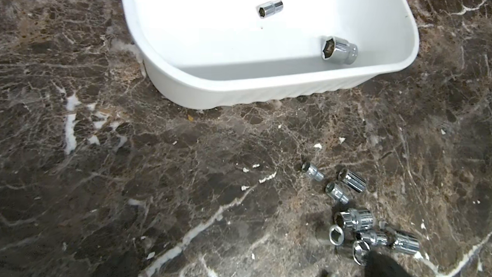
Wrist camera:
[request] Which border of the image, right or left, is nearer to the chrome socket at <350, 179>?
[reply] right
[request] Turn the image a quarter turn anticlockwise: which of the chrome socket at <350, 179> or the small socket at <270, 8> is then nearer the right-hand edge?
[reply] the chrome socket
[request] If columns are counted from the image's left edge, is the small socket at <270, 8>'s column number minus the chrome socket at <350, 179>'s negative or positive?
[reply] negative
